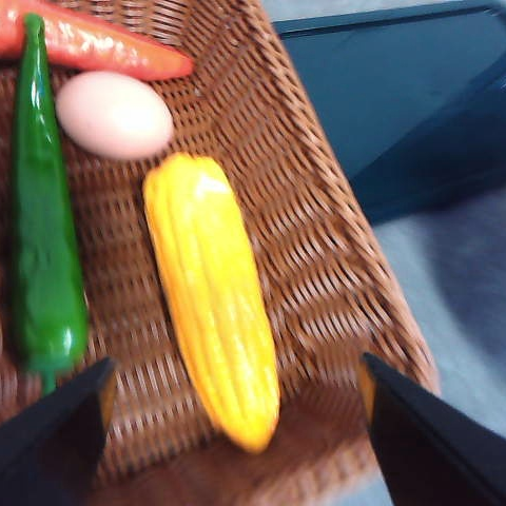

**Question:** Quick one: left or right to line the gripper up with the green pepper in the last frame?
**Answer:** Left

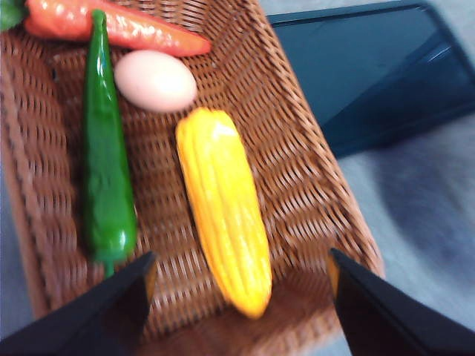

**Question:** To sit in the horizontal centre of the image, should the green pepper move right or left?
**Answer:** Right

